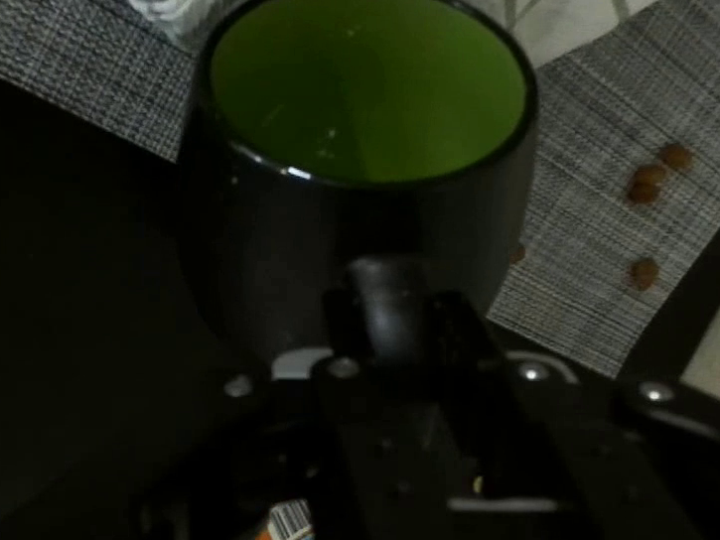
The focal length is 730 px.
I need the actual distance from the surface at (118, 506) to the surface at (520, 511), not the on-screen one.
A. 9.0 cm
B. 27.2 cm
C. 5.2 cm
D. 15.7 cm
C
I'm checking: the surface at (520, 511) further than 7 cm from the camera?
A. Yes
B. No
A
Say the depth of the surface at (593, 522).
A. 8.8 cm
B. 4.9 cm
A
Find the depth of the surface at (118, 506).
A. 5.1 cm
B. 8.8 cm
B
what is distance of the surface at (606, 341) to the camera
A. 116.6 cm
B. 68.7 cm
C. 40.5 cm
C
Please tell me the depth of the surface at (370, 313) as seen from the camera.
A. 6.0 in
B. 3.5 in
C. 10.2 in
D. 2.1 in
A
